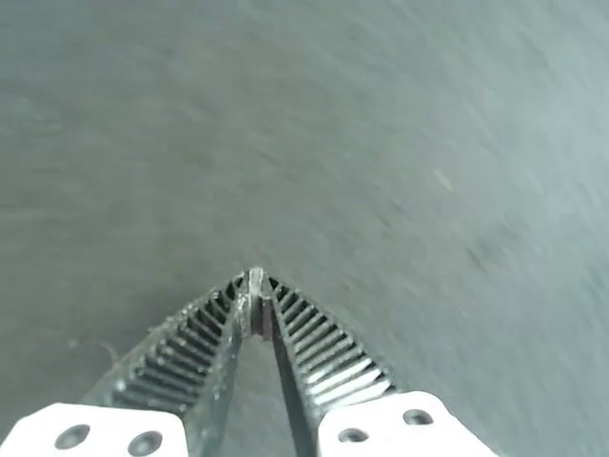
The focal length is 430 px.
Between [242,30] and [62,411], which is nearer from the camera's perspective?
[62,411]

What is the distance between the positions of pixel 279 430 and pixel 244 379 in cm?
2.1

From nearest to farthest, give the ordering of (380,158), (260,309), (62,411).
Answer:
(62,411) → (260,309) → (380,158)

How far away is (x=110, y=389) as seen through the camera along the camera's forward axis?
0.081 m

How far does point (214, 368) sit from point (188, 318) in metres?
0.016

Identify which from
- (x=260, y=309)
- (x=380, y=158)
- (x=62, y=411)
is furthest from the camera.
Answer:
(x=380, y=158)

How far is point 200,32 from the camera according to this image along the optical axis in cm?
16.5

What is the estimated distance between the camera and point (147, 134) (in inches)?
6.36

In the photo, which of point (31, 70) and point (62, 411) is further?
point (31, 70)

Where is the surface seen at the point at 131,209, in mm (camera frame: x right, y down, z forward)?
(-59, -4, 158)

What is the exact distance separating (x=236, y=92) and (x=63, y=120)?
0.213 feet

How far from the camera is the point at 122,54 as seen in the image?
0.538 ft

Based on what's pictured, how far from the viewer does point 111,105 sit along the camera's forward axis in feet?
0.534

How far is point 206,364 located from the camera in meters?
0.092

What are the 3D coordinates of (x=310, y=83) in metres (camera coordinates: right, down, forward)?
(0.006, -0.052, 0.163)

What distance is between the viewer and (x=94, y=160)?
0.527ft

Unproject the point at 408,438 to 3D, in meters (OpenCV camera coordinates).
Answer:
(0.019, 0.036, 0.071)

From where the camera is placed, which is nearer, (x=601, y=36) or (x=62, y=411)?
(x=62, y=411)

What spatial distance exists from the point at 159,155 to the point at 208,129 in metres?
0.021

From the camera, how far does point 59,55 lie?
16.3 centimetres

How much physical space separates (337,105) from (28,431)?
134mm

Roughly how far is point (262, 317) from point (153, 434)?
0.052 meters

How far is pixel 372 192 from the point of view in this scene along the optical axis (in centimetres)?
15.6
